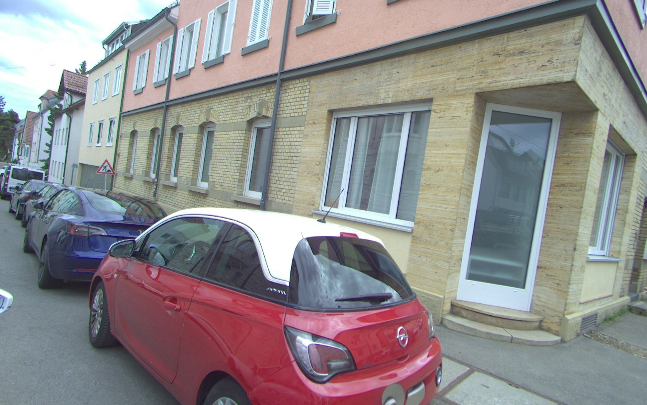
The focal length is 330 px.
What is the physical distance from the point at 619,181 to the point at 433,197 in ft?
14.6

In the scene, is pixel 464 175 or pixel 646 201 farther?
pixel 646 201

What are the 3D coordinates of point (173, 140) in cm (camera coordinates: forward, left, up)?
(1248, 567, 255)

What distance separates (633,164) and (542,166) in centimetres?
306

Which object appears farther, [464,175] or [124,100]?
[124,100]

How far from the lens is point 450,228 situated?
474 centimetres

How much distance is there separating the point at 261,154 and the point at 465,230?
5863 mm

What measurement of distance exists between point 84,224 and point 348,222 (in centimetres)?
401

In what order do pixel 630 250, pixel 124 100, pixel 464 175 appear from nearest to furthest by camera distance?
pixel 464 175, pixel 630 250, pixel 124 100

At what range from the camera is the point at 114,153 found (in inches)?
686

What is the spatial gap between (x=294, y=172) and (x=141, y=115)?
444 inches

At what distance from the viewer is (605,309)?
19.4 feet

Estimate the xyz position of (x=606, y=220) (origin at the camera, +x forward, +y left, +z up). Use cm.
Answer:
(651, -552, -16)

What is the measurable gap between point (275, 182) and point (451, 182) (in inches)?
164

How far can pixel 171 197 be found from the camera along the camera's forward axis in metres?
11.9

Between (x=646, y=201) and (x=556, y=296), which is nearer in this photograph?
(x=556, y=296)

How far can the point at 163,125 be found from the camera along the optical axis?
12.6m

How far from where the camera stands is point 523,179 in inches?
197

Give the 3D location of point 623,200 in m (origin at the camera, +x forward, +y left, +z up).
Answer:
(6.51, -5.86, 0.21)

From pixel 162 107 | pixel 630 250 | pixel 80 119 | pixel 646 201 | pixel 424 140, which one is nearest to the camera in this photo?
pixel 424 140

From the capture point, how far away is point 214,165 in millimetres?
9797

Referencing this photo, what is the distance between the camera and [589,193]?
4692mm

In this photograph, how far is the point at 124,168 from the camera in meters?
16.1
